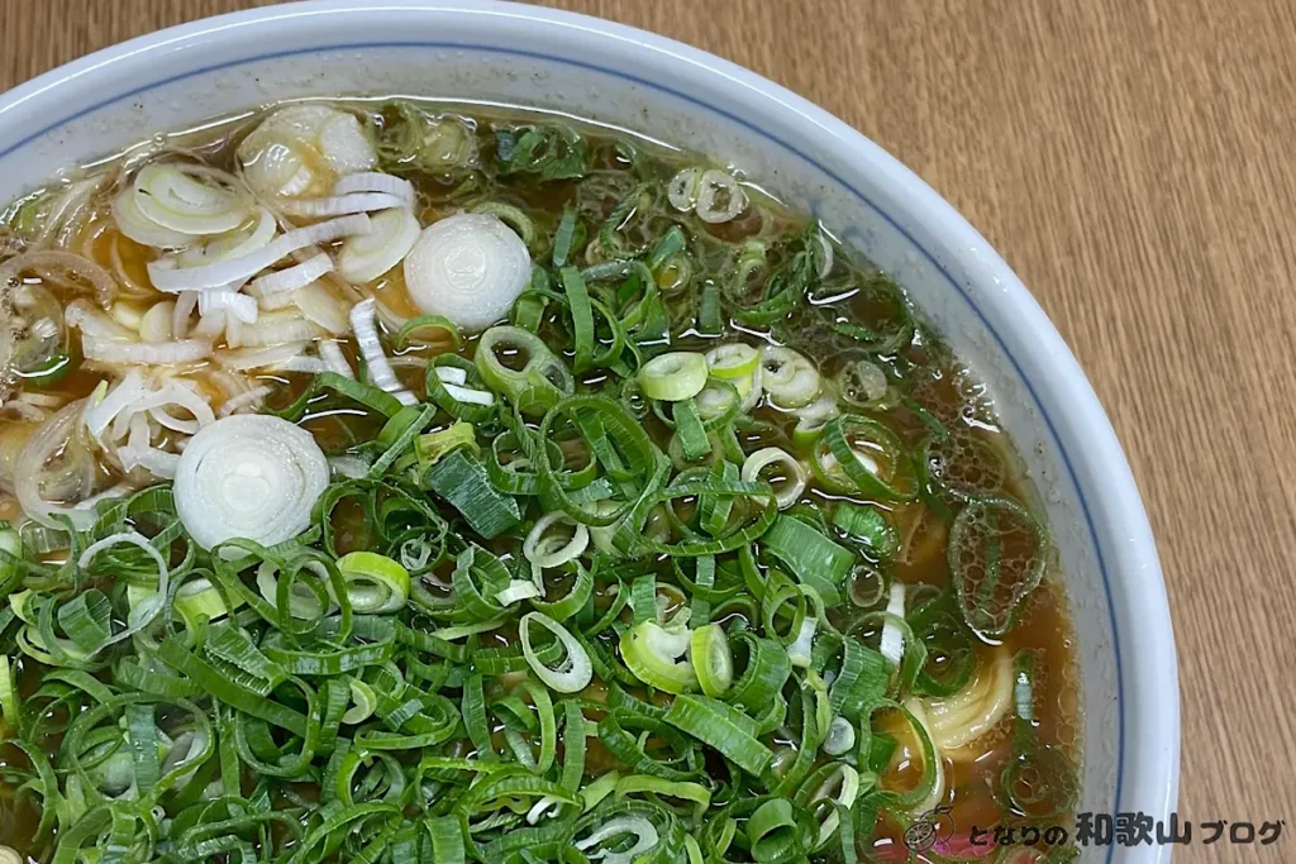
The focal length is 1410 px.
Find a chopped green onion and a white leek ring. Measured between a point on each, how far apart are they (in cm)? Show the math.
Chopped green onion: pixel (720, 731), depth ≈ 18.7 cm
White leek ring: pixel (249, 481), depth ≈ 19.6 cm
Gap across the image ≈ 7.3 cm
Depth gap = 19.6 - 18.7 = 0.9 cm
Straight-line distance = √(gap across the image² + depth gap²) = √(7.3² + 0.9²) = 7.4 cm
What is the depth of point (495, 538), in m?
0.201
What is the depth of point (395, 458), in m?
0.199
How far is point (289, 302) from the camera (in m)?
0.211
